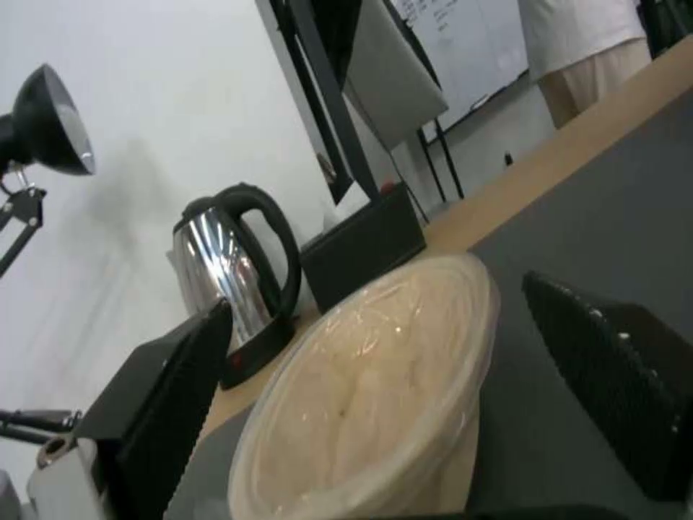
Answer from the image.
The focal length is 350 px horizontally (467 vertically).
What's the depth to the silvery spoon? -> I can't tell, because I don't see any silvery spoon.
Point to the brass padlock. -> I'd need a view that shows the brass padlock, and this one doesn't.
